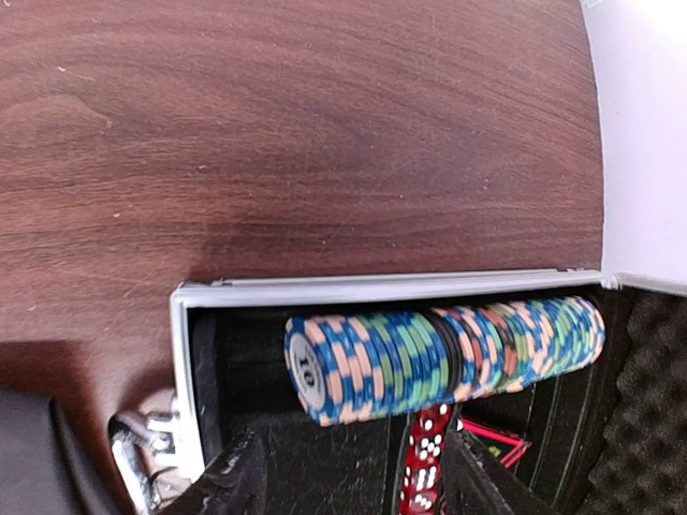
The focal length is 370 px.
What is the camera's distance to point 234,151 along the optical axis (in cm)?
13.4

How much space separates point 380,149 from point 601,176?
0.551ft

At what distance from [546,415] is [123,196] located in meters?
0.242

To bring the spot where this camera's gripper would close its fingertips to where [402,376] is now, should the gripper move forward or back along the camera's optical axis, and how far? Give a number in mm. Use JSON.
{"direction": "forward", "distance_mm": 22}

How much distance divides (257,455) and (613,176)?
10.61 inches

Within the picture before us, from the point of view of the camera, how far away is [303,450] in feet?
0.478

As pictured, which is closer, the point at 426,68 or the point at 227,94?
the point at 227,94

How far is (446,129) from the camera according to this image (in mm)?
162

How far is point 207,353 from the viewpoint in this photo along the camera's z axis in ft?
0.333

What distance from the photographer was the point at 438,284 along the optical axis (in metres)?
0.131

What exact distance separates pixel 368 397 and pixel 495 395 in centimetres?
10.3

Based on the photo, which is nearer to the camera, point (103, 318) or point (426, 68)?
point (103, 318)

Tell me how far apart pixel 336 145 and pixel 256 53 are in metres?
0.053

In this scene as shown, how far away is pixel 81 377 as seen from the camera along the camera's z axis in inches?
4.68

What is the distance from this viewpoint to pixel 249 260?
0.139m

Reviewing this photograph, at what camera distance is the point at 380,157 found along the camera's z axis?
0.153 m

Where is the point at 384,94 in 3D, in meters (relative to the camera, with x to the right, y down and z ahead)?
(0.016, -0.071, 0.152)

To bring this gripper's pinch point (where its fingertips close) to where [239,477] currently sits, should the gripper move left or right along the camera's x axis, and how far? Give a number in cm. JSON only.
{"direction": "left", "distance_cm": 2.4}

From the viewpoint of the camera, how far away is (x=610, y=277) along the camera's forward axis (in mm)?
164

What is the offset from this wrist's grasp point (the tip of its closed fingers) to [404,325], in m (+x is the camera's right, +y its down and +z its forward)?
(0.018, -0.030, 0.032)

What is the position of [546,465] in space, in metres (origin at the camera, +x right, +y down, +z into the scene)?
(0.121, 0.128, 0.175)

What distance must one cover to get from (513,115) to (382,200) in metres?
0.094

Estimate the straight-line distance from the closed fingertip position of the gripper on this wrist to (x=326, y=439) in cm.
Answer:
6.4

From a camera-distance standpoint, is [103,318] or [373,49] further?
[373,49]

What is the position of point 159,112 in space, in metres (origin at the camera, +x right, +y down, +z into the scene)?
(-0.074, -0.056, 0.123)

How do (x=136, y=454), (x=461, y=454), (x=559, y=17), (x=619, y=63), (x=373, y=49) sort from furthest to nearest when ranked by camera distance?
1. (x=619, y=63)
2. (x=559, y=17)
3. (x=373, y=49)
4. (x=136, y=454)
5. (x=461, y=454)

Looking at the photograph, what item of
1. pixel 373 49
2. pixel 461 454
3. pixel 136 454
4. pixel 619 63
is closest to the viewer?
pixel 461 454
